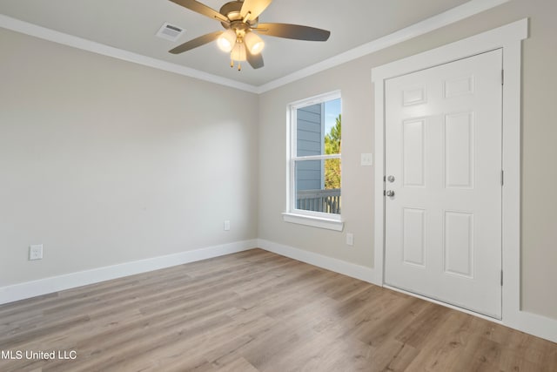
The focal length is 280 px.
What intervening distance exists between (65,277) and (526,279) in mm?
3926

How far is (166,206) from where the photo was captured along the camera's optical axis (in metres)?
3.40

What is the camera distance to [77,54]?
2.77 metres

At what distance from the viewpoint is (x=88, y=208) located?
2857 mm

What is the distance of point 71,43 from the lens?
2.72 metres

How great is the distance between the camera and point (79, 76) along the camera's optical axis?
2.79 m

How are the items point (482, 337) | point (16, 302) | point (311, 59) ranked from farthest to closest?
point (311, 59), point (16, 302), point (482, 337)

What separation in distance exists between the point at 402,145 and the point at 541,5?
4.25ft

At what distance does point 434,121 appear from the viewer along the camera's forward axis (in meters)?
2.44

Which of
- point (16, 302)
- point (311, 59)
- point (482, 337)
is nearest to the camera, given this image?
point (482, 337)

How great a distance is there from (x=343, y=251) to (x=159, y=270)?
7.08 ft

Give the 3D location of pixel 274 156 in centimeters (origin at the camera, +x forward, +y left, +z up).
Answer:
(409, 6, 43)

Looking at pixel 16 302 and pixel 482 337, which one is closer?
pixel 482 337

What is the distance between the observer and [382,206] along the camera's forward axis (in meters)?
2.80

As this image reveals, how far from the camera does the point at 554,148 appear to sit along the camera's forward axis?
187 cm

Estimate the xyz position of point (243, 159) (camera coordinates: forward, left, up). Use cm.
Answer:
(416, 53, 39)

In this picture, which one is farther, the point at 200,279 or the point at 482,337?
the point at 200,279

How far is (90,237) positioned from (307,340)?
2.40 meters

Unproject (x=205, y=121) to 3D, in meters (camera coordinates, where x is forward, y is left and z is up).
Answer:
(3.73, 0.97, 0.86)

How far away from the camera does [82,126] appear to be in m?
2.81

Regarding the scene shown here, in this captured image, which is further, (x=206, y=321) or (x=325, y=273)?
(x=325, y=273)

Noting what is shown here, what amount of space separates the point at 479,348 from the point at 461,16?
8.10 feet

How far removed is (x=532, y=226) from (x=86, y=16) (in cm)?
387
